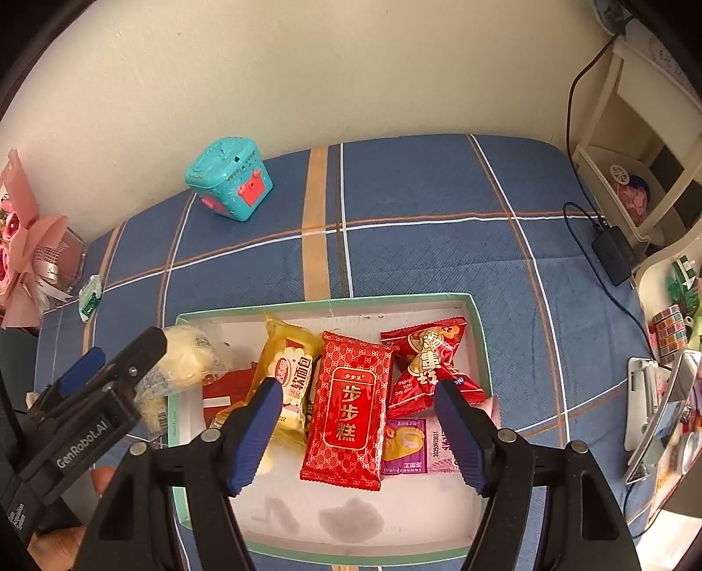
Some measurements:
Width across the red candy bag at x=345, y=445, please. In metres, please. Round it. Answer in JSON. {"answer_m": 0.05}
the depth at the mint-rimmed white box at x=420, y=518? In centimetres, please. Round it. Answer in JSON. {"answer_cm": 18}
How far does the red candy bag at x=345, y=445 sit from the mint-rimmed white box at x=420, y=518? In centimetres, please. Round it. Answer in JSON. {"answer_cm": 11}
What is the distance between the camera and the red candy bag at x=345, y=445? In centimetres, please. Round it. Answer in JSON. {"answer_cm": 18}
